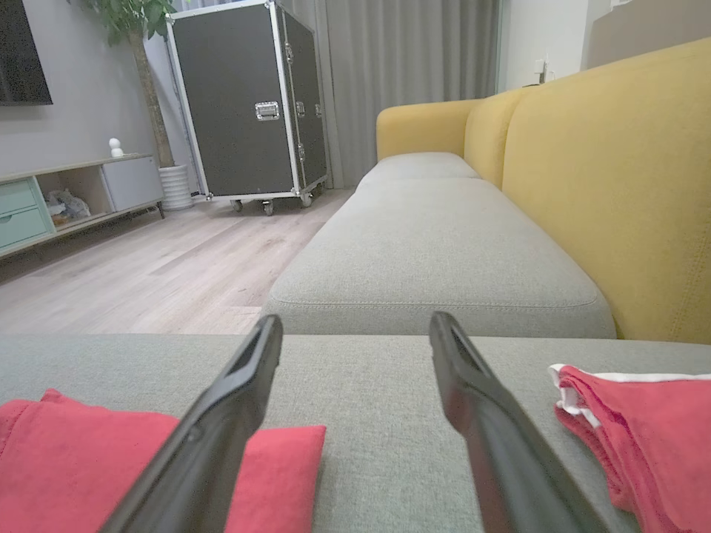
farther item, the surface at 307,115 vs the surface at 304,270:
surface at 307,115
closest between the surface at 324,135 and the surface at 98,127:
surface at 98,127
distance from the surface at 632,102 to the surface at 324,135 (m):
3.09
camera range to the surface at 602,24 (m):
1.34
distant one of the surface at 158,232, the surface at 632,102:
surface at 158,232
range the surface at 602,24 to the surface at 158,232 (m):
2.60
